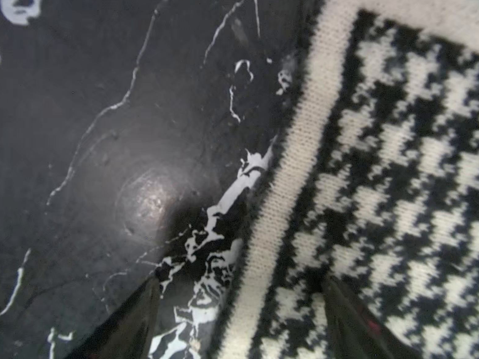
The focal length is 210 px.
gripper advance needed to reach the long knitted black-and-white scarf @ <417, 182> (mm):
14
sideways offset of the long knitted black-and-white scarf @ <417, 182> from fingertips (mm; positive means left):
-74
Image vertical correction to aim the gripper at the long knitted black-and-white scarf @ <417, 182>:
up
